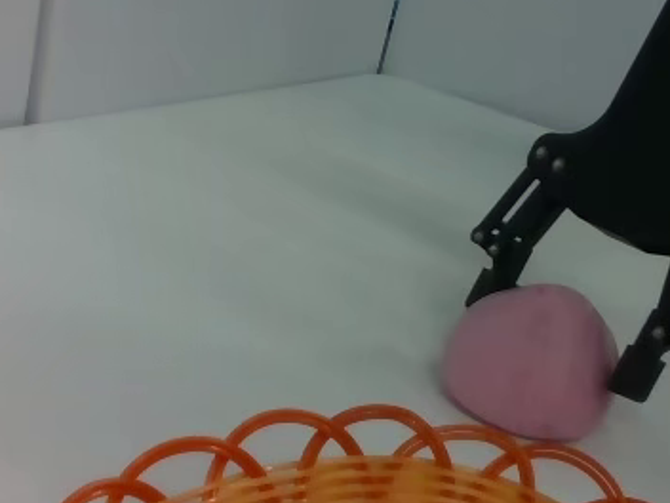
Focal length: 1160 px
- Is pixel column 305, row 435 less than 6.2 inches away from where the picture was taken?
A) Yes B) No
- B
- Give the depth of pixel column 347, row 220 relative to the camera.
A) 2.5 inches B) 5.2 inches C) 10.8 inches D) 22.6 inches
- D
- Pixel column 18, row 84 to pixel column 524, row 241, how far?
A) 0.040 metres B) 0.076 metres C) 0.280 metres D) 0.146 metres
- C
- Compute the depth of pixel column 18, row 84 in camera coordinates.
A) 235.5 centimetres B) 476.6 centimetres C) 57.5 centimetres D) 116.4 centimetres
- C
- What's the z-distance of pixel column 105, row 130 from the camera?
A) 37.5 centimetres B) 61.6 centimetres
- B
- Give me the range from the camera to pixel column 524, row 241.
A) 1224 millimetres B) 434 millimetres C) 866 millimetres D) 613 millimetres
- B
